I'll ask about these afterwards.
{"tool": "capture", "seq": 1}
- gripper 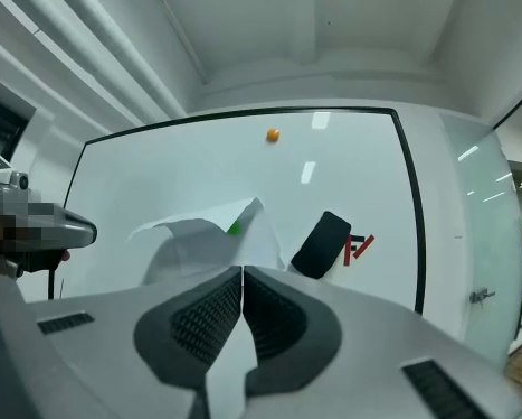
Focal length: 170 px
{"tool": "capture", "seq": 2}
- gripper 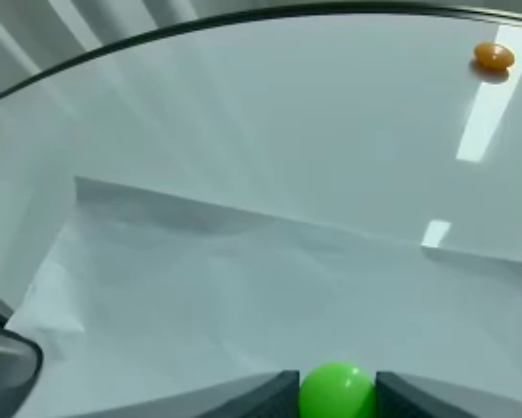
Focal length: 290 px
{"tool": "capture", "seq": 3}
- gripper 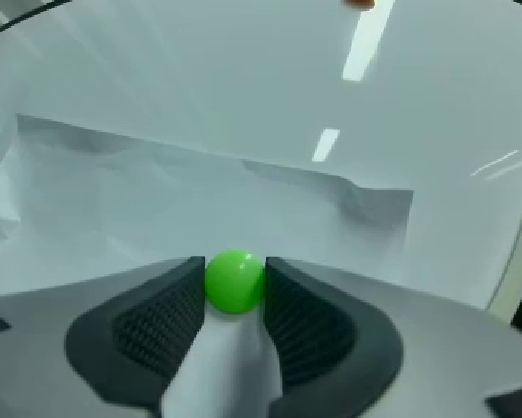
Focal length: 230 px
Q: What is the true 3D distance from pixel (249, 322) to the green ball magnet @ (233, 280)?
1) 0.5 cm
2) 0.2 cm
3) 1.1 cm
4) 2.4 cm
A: 4) 2.4 cm
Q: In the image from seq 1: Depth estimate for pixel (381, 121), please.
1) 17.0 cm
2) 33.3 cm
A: 2) 33.3 cm
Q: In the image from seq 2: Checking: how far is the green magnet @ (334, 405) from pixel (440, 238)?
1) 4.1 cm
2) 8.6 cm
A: 2) 8.6 cm
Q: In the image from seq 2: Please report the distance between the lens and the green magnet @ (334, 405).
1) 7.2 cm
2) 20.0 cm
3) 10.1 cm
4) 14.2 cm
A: 3) 10.1 cm
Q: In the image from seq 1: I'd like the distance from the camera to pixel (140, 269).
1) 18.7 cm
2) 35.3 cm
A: 2) 35.3 cm
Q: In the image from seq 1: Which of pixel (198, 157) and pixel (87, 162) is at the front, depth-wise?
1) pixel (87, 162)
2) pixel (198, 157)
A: 2) pixel (198, 157)
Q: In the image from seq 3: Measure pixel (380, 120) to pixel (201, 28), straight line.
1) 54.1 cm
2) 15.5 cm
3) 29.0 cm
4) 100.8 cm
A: 2) 15.5 cm
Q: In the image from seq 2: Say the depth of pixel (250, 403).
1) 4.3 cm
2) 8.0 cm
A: 2) 8.0 cm
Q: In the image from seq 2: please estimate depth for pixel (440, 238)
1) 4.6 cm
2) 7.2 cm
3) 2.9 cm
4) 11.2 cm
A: 4) 11.2 cm
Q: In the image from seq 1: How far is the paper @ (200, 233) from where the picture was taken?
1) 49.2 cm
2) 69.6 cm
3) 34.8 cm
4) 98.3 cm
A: 3) 34.8 cm
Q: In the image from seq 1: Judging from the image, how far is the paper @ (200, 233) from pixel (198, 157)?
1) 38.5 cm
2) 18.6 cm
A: 2) 18.6 cm
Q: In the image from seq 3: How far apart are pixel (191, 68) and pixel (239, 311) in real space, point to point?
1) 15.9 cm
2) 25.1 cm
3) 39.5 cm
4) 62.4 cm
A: 1) 15.9 cm
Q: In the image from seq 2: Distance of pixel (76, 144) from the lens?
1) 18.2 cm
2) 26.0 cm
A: 2) 26.0 cm
